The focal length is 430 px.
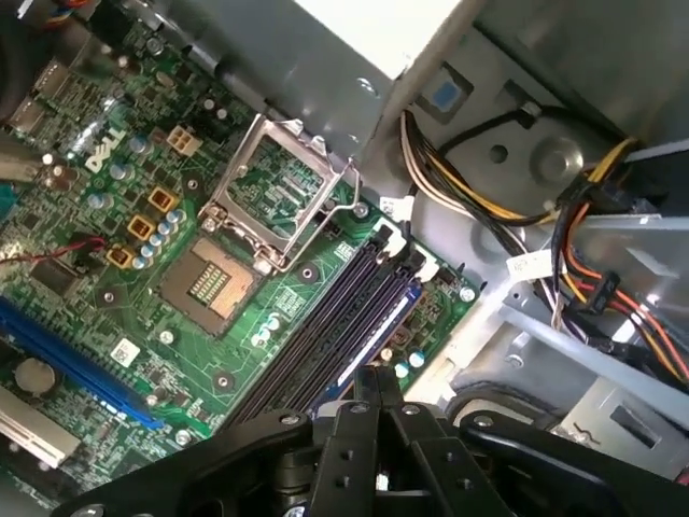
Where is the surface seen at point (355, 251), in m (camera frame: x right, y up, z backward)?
(0.005, 0.006, -0.219)

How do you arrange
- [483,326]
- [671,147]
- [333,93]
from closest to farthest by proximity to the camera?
1. [333,93]
2. [671,147]
3. [483,326]

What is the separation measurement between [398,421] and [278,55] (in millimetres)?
107

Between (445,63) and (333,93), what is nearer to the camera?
(333,93)

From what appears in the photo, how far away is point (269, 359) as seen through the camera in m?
0.227

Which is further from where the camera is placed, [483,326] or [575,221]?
[483,326]

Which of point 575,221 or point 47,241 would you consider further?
point 47,241

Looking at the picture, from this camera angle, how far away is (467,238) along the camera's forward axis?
233 mm

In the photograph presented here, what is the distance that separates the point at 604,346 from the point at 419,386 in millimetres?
97

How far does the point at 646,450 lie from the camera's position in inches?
7.57

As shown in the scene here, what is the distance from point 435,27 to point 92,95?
0.202 metres

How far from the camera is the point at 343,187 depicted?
0.207m

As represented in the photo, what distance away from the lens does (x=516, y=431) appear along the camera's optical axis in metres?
0.104

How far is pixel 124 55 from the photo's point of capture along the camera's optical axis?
0.208m

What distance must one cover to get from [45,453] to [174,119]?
0.184 meters

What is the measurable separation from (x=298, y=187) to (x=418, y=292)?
0.263 ft

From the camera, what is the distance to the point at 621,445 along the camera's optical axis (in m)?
0.192

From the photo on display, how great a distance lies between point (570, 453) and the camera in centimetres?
9.1

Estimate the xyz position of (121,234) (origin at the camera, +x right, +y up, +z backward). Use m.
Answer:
(-0.116, 0.015, -0.219)

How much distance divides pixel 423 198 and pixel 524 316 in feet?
0.258

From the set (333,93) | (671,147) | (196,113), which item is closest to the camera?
(333,93)

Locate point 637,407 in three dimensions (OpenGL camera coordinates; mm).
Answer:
(132, -65, -190)

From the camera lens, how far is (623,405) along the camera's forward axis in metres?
0.190
